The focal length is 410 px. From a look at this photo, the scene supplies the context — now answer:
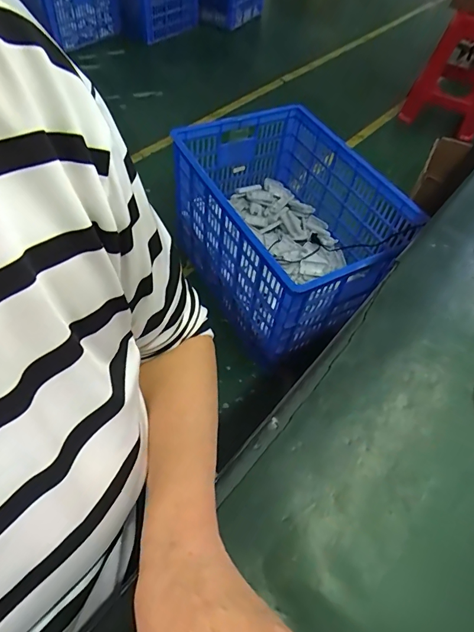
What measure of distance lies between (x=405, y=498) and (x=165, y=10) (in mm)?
2141

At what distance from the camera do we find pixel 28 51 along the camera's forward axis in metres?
0.163

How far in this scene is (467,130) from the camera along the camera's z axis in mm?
2062

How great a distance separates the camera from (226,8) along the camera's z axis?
1824 mm

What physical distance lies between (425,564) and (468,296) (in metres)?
0.276

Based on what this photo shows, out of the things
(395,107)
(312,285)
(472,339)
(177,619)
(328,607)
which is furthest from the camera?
(395,107)

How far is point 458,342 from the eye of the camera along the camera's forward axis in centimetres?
40.6

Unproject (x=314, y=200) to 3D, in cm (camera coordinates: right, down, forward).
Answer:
(24.9, -36.8, 131.0)

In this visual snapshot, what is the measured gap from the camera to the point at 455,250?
0.485 m

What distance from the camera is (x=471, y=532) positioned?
0.953ft

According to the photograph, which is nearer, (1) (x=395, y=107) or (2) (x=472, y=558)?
(2) (x=472, y=558)

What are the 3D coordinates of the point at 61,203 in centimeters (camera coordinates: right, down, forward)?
(-7.8, -5.0, 18.1)

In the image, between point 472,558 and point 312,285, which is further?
point 312,285

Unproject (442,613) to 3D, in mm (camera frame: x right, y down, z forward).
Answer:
(131, 189, 254)

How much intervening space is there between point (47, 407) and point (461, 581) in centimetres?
28.6

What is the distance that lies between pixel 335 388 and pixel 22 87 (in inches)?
11.73

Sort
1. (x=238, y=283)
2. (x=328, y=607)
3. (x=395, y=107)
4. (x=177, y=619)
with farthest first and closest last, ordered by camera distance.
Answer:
(x=395, y=107) > (x=238, y=283) > (x=328, y=607) > (x=177, y=619)

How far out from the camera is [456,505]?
30.3 cm

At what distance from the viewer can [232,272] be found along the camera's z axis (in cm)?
111.3

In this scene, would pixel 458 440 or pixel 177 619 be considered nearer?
pixel 177 619

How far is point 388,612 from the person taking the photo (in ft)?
0.825

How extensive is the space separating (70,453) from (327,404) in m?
0.216

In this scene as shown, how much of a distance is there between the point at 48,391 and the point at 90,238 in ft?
0.243
